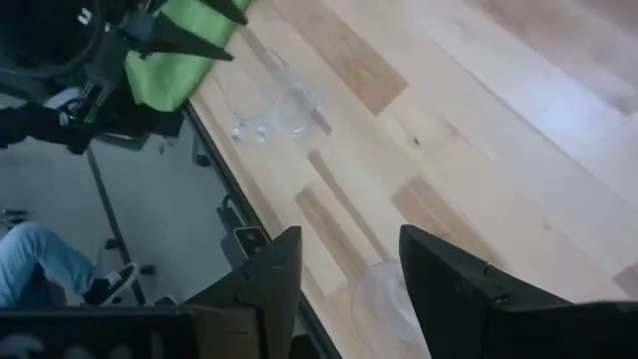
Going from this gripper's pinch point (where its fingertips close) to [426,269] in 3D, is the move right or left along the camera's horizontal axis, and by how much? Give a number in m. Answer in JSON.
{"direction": "right", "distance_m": 0.018}

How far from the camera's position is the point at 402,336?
0.987 ft

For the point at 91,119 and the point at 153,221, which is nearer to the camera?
the point at 91,119

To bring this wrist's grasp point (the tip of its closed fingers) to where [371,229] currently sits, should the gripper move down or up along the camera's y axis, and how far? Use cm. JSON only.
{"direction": "down", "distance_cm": 3.1}

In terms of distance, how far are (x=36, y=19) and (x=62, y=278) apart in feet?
3.753

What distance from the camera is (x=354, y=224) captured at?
337mm

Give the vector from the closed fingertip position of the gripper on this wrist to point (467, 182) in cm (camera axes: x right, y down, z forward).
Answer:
(12.1, -1.7, 17.8)

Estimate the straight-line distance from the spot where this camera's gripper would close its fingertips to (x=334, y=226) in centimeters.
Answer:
24.1

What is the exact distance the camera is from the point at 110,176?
83.35 inches

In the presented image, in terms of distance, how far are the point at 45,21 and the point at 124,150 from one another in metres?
1.342

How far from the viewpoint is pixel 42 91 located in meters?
1.013

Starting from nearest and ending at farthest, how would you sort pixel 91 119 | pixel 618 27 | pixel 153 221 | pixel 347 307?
1. pixel 618 27
2. pixel 347 307
3. pixel 91 119
4. pixel 153 221

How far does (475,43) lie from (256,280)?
12.35 inches

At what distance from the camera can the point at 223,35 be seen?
18.05 inches

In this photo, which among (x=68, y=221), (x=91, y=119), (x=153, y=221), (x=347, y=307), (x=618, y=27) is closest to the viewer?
(x=618, y=27)

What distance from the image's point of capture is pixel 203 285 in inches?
62.39

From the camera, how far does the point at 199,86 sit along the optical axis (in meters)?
0.485

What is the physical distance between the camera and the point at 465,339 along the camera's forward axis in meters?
0.068

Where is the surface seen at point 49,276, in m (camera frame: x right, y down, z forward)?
(-1.200, 0.425, 1.425)

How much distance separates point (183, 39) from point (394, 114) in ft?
0.675

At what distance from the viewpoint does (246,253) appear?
1.110ft

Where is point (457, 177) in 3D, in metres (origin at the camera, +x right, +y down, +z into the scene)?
(0.124, -0.004, 0.292)

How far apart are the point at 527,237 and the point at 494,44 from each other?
0.171m

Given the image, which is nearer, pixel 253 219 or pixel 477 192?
pixel 477 192

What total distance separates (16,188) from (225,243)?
362.6 centimetres

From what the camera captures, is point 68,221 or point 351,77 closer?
point 351,77

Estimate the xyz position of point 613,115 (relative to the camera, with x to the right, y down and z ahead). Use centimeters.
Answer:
(22.1, -4.9, 24.1)
